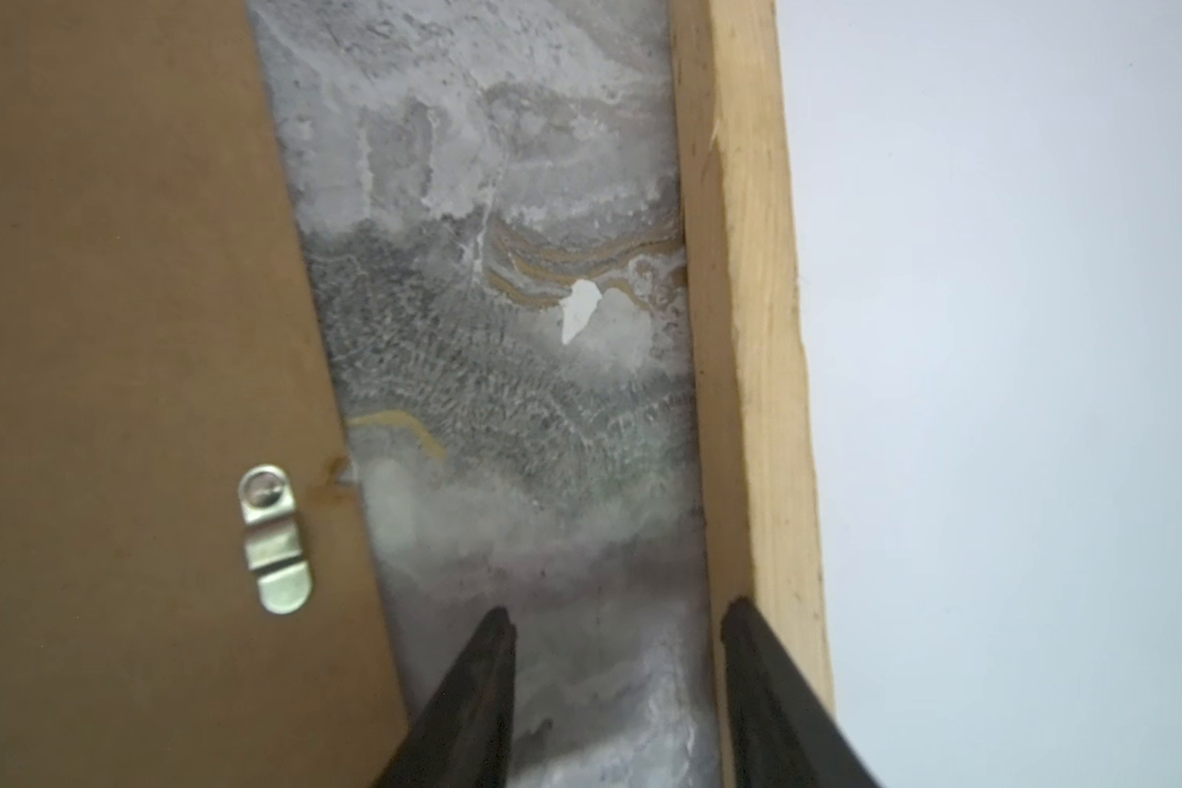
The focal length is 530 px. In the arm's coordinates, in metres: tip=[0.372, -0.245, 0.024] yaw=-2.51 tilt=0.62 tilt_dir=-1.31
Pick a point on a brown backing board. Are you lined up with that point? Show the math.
Brown backing board: at (83, 253)
Where the gripper would land if it went straight down: (598, 609)
Gap right in the picture ≈ -0.088 m
Gap up in the picture ≈ 0.063 m
Picture right, in the arm's axes = (cos(yaw), sin(yaw)) = (cos(-2.51), sin(-2.51)) = (-0.807, -0.590)
Picture up, in the arm's axes = (-sin(yaw), cos(yaw)) = (0.590, -0.807)
Move = gap right · picture right + gap up · picture up = -0.088 · (-0.807, -0.590) + 0.063 · (0.590, -0.807) = (0.108, 0.001) m
New position = tip + move = (0.372, -0.245) + (0.108, 0.001) = (0.480, -0.244) m
Length of the move = √(0.108² + 0.001²) = 0.108 m
Lined up (within 0.02 m)? 0.108 ≥ 0.02, so no
